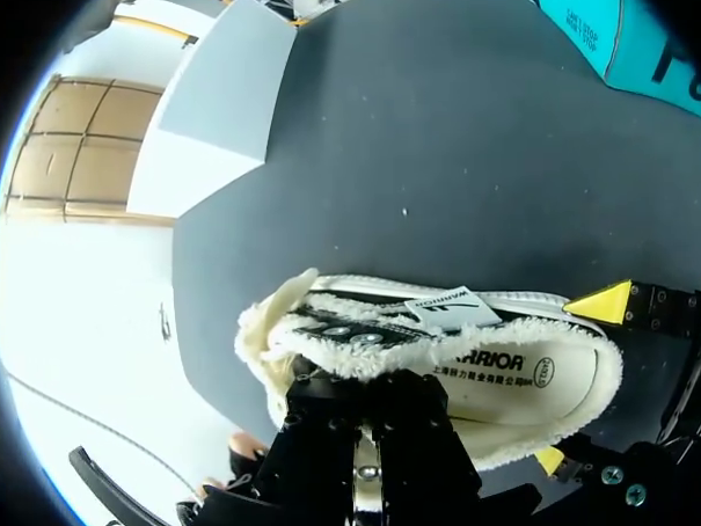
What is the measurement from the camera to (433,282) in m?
0.153

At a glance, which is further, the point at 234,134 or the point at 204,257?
the point at 204,257

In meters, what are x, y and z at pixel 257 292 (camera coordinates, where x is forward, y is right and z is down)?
(0.257, -0.103, 0.032)

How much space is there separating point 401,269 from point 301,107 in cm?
21.7

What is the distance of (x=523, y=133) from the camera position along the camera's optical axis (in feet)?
0.384

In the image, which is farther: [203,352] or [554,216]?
[203,352]

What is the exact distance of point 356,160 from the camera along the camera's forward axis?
19.0 centimetres

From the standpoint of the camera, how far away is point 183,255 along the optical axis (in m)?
0.421

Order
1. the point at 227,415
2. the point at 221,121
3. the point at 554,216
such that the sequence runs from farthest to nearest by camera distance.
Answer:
the point at 227,415 > the point at 221,121 > the point at 554,216

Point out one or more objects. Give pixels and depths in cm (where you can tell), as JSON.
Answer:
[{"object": "fleecy tongue", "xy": [348, 363]}, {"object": "printed insole", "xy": [509, 382], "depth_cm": 9.9}]

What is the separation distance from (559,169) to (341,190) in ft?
0.547

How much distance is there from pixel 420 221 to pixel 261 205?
0.183 metres

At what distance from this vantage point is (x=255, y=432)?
277mm

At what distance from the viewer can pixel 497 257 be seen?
5.11 inches

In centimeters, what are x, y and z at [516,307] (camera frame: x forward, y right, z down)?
(10.6, 8.7, 2.3)

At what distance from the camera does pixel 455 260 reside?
145mm

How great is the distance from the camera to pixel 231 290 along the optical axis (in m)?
0.293

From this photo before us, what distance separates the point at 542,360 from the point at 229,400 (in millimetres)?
407
